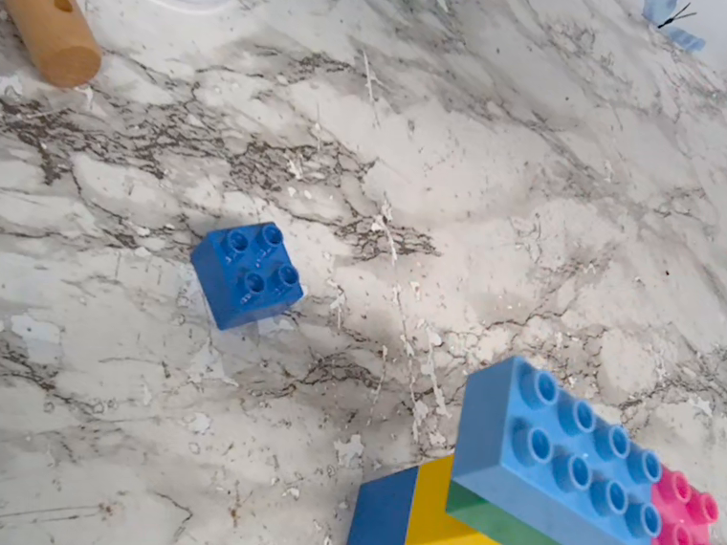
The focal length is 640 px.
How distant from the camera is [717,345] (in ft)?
1.74

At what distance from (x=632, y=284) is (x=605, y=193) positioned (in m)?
0.07

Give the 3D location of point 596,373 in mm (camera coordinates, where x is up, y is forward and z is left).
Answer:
(-62, 405, -149)

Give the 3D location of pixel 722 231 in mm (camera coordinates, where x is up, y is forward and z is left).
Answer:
(33, 632, -349)

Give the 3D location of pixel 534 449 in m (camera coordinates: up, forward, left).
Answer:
(-0.044, 0.163, -0.045)

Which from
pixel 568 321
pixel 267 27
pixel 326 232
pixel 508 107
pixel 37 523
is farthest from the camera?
pixel 508 107

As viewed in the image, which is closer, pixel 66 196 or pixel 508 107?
pixel 66 196

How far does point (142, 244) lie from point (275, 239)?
0.167 feet

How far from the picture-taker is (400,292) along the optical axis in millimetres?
327

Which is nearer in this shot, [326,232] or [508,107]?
[326,232]

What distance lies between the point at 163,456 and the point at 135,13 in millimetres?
181

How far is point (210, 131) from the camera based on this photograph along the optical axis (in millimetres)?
294

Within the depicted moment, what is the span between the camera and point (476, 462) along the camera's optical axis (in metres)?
0.16

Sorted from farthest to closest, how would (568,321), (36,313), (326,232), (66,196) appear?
(568,321) → (326,232) → (66,196) → (36,313)

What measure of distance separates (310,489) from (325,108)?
0.608 ft

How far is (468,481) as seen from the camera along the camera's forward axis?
16.4cm

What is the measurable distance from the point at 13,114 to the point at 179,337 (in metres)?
0.09

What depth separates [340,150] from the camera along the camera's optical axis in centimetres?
34.1

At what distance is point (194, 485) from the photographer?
0.22m

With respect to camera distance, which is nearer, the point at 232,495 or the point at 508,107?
the point at 232,495

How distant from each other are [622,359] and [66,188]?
34.9 cm

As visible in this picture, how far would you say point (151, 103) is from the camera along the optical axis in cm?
28.1

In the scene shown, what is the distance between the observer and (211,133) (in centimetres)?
29.5
